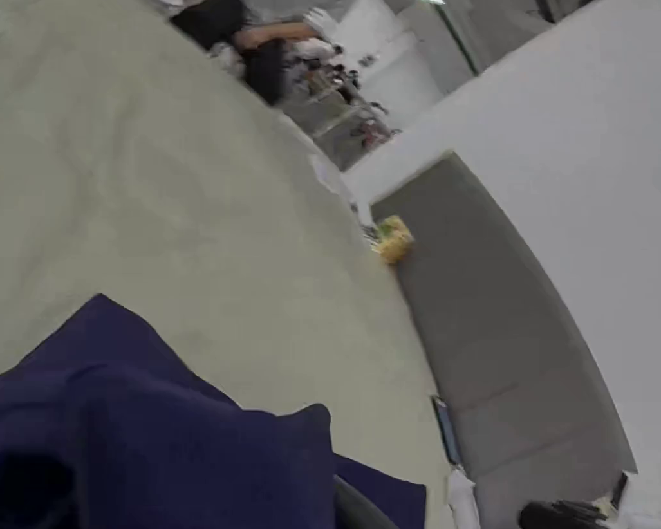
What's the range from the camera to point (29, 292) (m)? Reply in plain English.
Looking through the camera, point (29, 292) is about 0.191 m away.
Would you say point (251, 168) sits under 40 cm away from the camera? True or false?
false
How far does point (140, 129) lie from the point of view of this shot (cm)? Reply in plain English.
In camera coordinates, point (140, 129) has a depth of 41.9 cm.
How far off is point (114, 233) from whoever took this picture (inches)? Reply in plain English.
Point (114, 233) is at a depth of 11.5 in.
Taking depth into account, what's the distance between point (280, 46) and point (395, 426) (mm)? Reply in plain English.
Straight-line distance, point (280, 46) to point (395, 426): 1347 mm.
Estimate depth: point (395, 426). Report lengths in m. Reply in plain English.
Point (395, 426) is at a depth of 0.587 m.
